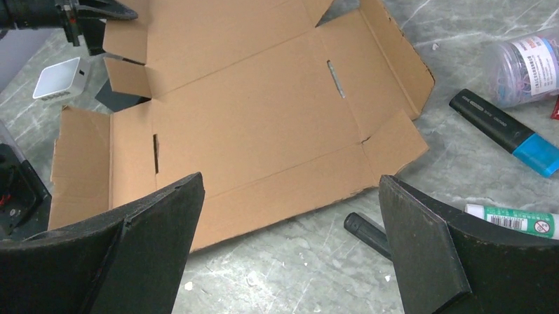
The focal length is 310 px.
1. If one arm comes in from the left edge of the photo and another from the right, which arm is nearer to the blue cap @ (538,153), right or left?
Right
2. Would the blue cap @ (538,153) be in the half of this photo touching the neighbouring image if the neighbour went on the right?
Yes
